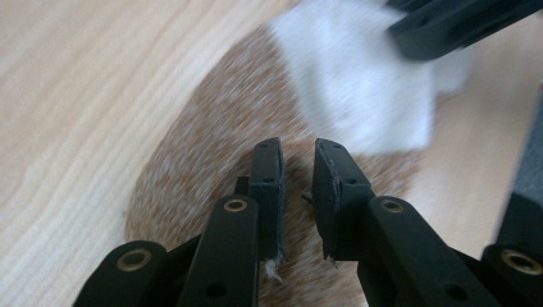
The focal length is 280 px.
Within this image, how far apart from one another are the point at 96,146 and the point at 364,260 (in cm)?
16.1

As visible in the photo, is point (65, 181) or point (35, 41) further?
point (35, 41)

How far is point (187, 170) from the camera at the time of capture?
4.38 inches

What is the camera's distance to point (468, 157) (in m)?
0.18

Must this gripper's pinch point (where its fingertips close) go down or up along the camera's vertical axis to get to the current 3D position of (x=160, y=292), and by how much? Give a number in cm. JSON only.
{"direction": "down", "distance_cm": 2.0}

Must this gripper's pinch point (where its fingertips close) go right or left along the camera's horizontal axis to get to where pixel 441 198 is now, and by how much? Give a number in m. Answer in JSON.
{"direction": "right", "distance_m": 0.098}

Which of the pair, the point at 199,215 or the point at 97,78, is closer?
the point at 199,215

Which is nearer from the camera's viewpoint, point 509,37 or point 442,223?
point 442,223

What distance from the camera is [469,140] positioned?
18.9 centimetres

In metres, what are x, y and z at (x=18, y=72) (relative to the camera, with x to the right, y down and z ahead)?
(-0.158, -0.051, 0.172)

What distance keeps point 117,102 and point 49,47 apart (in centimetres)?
6.0

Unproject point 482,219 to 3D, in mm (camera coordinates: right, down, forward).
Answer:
(133, 41, 174)

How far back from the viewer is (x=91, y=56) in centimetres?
17.9

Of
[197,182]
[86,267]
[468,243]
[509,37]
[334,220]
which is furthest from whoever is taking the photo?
[509,37]

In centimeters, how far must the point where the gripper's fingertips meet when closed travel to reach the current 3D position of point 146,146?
10.1

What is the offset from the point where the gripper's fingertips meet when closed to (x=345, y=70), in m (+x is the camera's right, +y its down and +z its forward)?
(0.024, -0.045, 0.012)

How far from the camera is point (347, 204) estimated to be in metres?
0.07

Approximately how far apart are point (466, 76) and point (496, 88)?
23mm

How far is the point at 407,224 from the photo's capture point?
0.06 m

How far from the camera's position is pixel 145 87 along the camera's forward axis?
0.18m

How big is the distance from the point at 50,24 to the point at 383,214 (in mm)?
232

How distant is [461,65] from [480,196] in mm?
97

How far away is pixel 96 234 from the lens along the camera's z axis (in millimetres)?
151

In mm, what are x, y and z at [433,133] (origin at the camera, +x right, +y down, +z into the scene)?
(110, -14, 187)

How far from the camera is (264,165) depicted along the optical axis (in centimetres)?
8.5

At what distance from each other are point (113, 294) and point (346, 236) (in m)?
0.06

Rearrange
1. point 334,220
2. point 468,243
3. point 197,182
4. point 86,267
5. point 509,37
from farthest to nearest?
point 509,37 → point 468,243 → point 86,267 → point 197,182 → point 334,220
